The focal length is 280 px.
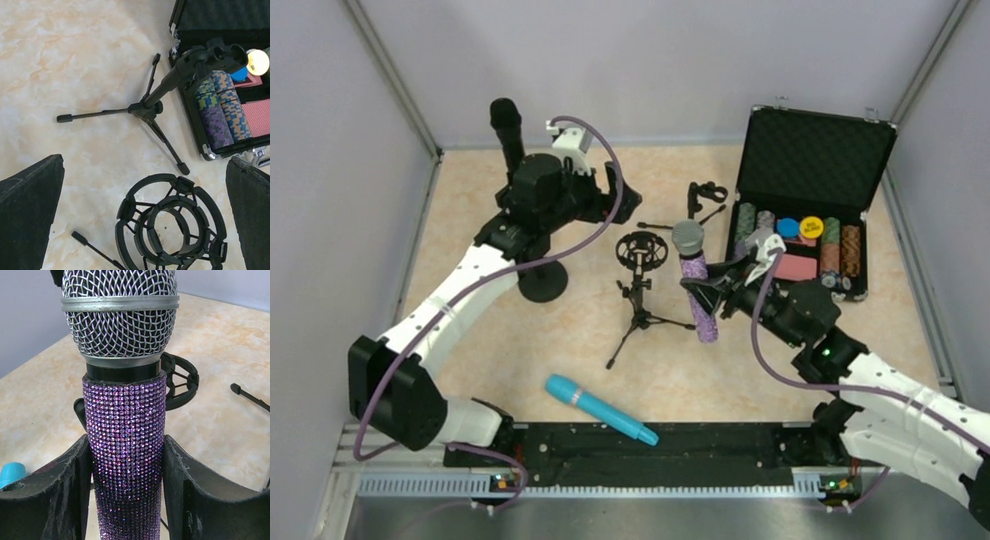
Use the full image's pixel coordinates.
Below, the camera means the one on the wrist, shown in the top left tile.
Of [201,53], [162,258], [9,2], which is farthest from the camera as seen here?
[9,2]

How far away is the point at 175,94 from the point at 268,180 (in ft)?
1.296

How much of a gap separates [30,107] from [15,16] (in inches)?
6.05

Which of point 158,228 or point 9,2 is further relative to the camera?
point 9,2

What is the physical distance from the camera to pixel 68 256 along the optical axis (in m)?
0.362

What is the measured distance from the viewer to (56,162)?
0.463ft

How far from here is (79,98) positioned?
0.429 m

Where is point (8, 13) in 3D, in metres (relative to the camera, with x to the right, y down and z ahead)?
(-0.196, -0.189, 0.431)

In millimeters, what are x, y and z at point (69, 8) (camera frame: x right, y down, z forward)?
(-111, -214, 470)

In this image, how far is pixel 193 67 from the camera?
0.916 ft

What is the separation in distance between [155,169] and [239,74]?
0.250 meters

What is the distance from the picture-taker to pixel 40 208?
0.395 ft

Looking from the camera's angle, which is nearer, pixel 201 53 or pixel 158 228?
pixel 201 53

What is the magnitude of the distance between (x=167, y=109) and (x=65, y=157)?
18.9cm

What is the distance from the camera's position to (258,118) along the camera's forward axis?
506mm

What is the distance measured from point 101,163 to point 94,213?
2.72 inches

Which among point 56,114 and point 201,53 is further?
point 56,114

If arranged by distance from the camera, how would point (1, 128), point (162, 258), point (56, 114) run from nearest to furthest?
point (162, 258) < point (1, 128) < point (56, 114)

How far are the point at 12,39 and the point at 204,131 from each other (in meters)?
0.329

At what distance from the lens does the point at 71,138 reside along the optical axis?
40.6 cm

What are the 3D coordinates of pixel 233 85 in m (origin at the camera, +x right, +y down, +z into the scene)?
(0.172, -0.086, 0.481)

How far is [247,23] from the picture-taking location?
53.0 centimetres

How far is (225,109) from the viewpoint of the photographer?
0.468m
